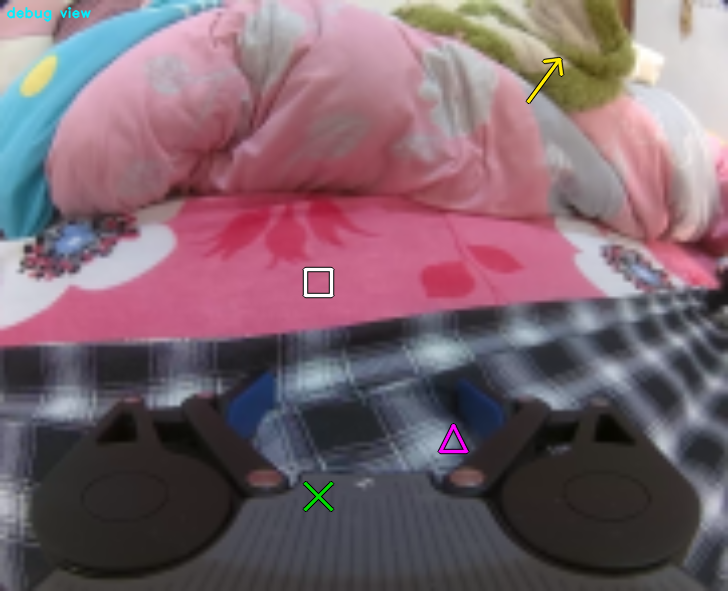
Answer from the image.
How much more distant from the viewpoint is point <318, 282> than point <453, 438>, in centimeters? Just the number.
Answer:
9.6
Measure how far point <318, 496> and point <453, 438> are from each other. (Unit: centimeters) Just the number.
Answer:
9.0
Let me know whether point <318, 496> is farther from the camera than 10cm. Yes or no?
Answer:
no
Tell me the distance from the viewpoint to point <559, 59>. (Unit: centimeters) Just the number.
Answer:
26.6
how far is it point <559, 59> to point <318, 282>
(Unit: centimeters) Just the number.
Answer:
36.2
